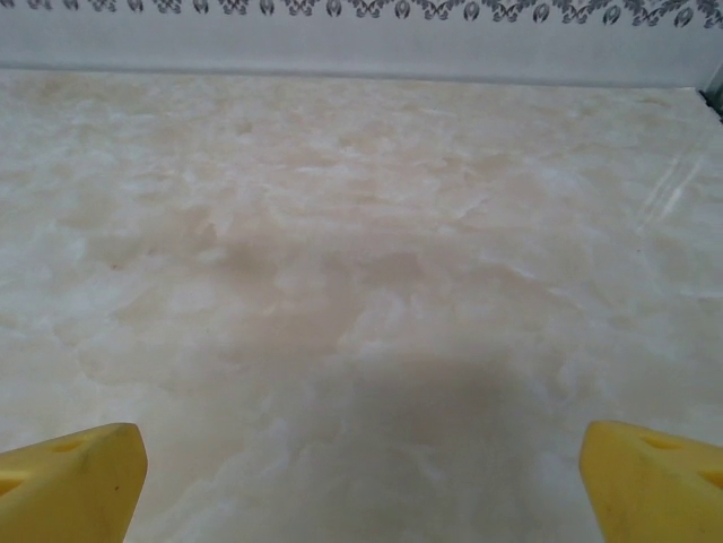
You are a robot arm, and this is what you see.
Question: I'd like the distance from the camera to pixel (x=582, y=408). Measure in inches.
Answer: 7.8 in

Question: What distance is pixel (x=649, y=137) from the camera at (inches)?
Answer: 13.5 in

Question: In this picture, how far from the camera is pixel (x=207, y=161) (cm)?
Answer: 31.1 cm

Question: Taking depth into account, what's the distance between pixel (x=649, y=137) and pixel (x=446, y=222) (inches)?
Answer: 7.8 in

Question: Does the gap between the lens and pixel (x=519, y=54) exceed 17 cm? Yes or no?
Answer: yes

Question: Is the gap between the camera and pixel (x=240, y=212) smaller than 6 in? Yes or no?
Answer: no

